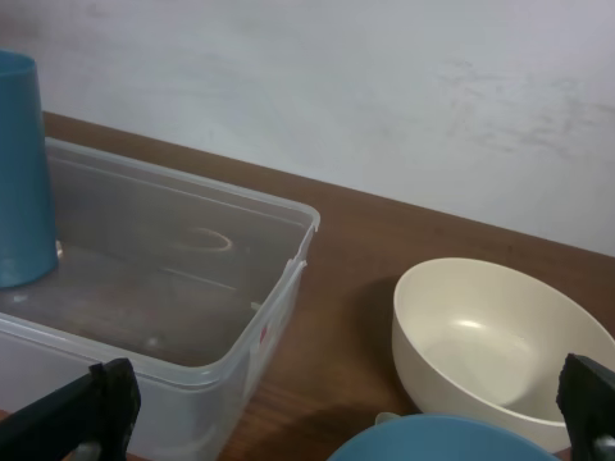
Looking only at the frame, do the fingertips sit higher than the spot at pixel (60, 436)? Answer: yes
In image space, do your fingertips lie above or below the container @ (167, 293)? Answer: below
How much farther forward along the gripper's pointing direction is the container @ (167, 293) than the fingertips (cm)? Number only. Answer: 23.5
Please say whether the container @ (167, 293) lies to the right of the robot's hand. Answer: no
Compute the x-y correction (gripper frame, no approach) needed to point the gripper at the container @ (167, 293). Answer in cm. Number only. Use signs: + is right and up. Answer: -15.2, -13.2
